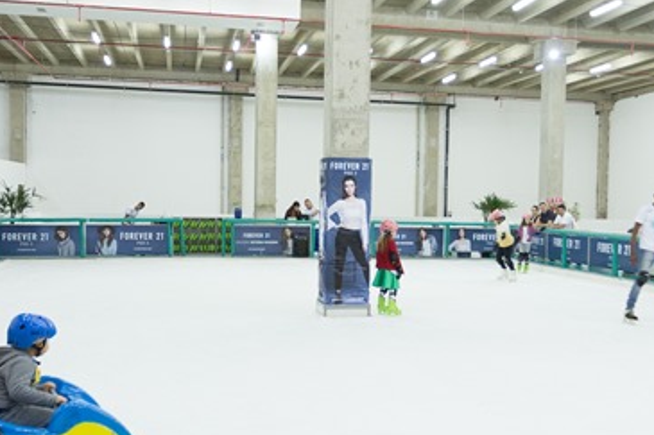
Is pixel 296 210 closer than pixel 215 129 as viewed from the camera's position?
Yes

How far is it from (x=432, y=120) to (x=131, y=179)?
1312 centimetres

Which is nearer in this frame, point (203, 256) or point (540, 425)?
point (540, 425)

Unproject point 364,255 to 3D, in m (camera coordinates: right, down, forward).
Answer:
(0.47, 0.51, 9.41)

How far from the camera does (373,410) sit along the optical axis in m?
4.90

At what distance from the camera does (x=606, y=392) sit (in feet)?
18.1

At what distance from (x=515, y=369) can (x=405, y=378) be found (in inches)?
41.9

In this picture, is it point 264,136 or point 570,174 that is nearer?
point 264,136

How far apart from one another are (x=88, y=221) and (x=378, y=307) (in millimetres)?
10656

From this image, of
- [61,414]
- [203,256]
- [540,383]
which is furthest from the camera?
[203,256]

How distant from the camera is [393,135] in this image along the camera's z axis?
30.8 m

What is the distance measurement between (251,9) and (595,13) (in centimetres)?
997

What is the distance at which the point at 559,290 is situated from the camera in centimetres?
1253

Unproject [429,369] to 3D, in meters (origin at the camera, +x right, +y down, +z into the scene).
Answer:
(0.88, 1.34, 6.22)

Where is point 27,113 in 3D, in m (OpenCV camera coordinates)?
(-11.60, -4.00, 26.59)

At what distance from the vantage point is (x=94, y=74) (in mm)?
26728

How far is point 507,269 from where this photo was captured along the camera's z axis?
1494 cm

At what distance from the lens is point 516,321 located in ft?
29.7

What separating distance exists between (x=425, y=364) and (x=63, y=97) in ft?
79.0

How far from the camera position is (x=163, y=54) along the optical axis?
25785mm

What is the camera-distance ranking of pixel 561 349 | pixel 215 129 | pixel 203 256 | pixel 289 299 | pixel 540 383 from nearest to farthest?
pixel 540 383, pixel 561 349, pixel 289 299, pixel 203 256, pixel 215 129

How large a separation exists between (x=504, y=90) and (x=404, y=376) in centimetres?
2759

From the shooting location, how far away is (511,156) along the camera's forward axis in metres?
32.3
